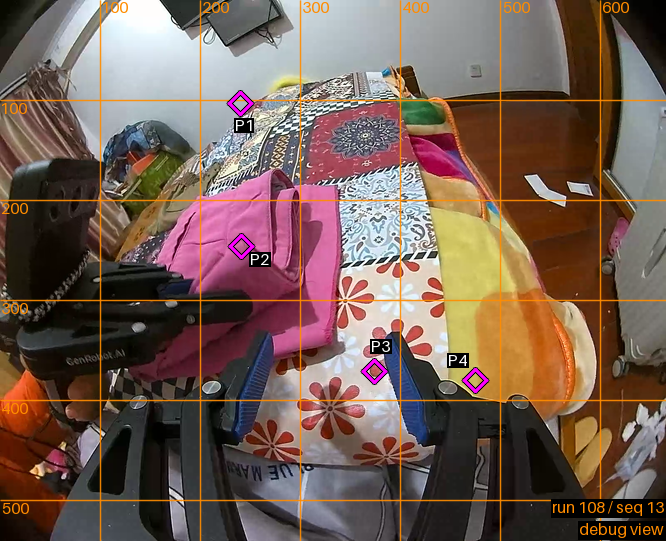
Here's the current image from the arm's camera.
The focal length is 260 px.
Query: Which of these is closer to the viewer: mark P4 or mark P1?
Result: Mark P4, I think.
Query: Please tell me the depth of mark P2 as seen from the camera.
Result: That's 14.3 centimetres.
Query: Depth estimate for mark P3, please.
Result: I'd estimate 15.0 centimetres.
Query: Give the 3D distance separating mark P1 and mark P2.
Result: It comes to 180.5 centimetres.
